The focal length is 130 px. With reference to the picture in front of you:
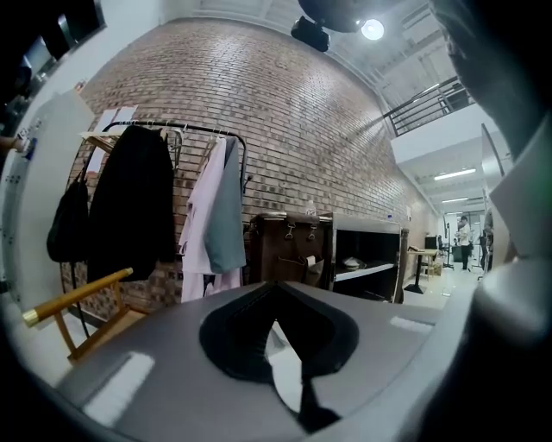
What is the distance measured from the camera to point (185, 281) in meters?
0.42

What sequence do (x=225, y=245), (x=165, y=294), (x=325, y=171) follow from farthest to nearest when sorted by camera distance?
(x=325, y=171) > (x=165, y=294) > (x=225, y=245)

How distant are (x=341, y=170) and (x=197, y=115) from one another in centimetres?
148.0

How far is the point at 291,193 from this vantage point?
40.55 inches

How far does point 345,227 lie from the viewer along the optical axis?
57.6 cm

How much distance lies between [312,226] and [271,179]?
0.59 metres

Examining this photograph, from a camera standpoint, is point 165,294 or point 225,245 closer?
point 225,245

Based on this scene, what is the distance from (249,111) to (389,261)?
1.72 meters

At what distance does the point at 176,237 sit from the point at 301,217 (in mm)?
750

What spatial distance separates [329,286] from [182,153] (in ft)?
3.88

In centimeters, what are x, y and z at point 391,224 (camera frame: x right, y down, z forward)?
(78.6, 4.3, 72.3)

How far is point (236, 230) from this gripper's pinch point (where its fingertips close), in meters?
0.33

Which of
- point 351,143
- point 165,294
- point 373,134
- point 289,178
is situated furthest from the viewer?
point 373,134

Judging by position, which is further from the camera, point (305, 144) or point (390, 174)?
point (390, 174)

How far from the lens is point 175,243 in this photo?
0.68 m

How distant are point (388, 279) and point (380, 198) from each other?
1.38 meters

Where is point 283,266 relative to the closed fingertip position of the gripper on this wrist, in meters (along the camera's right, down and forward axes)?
(0.020, 0.140, 0.397)

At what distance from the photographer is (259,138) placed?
0.96 metres

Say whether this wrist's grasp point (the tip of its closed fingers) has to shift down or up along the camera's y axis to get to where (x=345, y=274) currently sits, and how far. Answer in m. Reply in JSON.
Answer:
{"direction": "down", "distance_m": 0.243}

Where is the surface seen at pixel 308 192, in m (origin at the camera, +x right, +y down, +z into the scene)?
(0.276, -0.222, 1.097)

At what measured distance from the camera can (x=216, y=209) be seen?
14.97 inches

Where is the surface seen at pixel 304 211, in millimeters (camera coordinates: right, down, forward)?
(236, -55, 1063)

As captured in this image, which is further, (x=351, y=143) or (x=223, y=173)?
(x=351, y=143)

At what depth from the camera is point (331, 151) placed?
1.29 meters

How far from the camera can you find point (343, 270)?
2.176 ft

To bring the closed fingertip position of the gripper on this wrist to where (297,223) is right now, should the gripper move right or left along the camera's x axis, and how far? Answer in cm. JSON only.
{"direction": "right", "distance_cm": 7.9}

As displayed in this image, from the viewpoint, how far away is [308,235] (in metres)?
0.54
